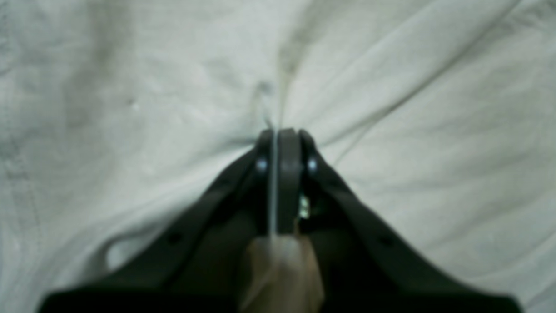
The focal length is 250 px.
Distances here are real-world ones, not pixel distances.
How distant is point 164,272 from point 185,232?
0.044ft

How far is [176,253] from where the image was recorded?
5.8cm

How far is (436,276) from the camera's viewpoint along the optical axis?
53mm

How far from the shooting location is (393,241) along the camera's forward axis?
0.208ft

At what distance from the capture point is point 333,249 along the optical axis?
7.8 centimetres

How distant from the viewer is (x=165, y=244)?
6.1 cm

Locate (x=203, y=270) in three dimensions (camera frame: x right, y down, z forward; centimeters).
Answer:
(-1.9, 2.9, 6.2)

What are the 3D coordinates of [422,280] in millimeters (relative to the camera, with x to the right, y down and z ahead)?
(31, 26, 51)

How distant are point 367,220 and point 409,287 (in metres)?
0.022

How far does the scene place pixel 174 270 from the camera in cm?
5.3

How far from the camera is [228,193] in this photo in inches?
3.23

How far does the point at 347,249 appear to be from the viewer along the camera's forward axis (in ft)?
0.229

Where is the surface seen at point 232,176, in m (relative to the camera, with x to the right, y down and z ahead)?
(-0.017, 0.007, 0.092)

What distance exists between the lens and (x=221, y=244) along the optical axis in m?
0.074
